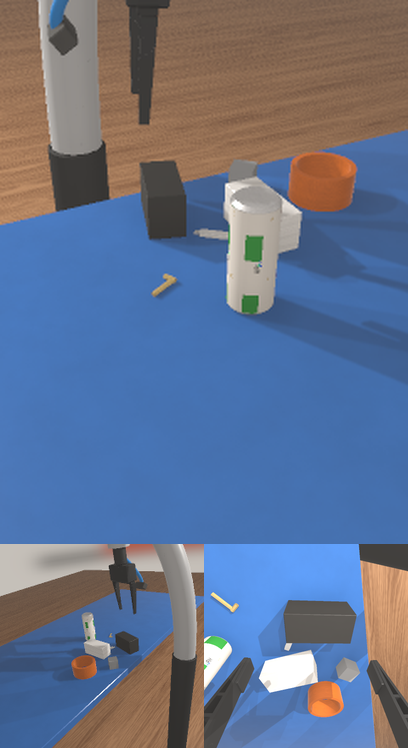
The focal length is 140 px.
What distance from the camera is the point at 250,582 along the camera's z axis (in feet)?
0.736

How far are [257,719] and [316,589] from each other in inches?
17.84

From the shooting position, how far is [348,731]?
20.85 inches

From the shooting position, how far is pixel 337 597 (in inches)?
9.21

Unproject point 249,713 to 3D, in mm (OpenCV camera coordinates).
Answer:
(-173, 211, 448)

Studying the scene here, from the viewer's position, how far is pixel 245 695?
1.297 feet

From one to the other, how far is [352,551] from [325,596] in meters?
0.074

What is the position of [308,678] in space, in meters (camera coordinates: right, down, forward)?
(0.005, 0.066, 0.278)

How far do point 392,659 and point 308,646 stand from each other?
1156 mm

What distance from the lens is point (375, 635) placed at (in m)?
1.019

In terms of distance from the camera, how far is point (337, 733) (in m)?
0.541

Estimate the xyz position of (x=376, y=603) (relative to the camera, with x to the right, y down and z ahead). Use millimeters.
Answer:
(473, -280, 879)

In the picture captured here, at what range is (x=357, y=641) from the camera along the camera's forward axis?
0.936 feet

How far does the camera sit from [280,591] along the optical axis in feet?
0.758

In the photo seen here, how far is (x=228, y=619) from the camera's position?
10.31 inches
